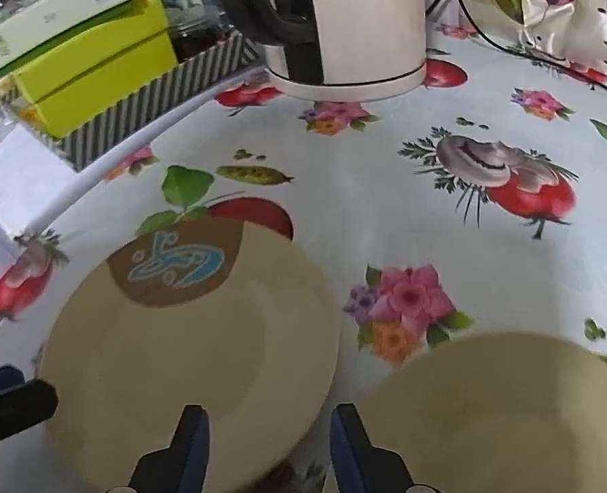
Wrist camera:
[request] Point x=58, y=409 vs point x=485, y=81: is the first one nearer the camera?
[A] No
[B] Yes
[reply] [B] Yes
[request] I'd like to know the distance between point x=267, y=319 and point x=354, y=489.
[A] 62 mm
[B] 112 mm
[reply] [B] 112 mm
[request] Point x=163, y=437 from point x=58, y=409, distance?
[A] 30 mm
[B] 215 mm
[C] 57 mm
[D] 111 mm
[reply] [C] 57 mm
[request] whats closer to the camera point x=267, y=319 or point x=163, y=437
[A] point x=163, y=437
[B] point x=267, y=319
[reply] [A] point x=163, y=437
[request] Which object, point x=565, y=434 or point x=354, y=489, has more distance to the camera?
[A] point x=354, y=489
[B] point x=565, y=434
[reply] [B] point x=565, y=434
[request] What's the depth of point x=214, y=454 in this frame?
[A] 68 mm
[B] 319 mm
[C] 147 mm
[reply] [C] 147 mm
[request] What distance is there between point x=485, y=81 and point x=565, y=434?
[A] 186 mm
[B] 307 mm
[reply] [B] 307 mm
